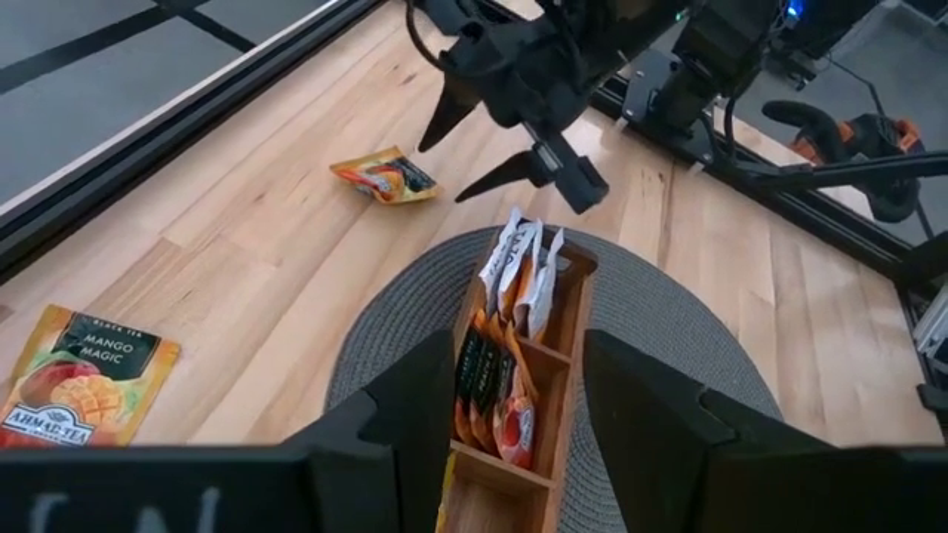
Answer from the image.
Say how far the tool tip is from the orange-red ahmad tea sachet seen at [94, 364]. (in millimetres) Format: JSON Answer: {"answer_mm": 253}
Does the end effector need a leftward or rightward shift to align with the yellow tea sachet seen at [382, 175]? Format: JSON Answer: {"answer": "left"}
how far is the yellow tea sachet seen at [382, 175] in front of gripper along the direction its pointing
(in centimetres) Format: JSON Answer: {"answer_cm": 28.9}
